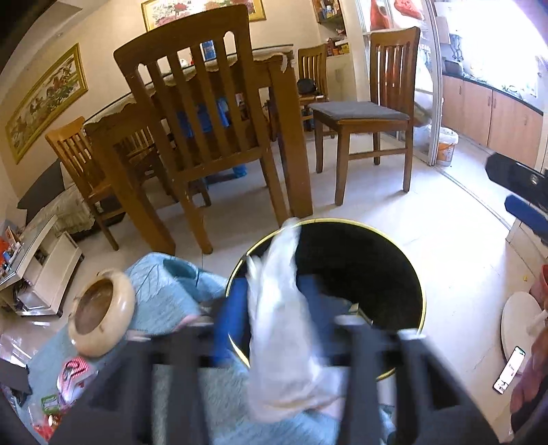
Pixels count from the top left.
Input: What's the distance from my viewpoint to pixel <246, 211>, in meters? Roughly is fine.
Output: 1.13 m.
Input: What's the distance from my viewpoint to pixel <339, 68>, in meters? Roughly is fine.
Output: 1.54 m.
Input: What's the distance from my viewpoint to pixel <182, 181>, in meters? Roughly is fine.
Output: 0.71 m.
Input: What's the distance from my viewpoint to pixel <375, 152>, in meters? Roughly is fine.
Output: 0.87 m.
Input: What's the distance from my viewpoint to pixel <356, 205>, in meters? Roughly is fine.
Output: 1.01 m.
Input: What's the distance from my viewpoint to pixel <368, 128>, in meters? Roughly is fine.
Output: 0.75 m.
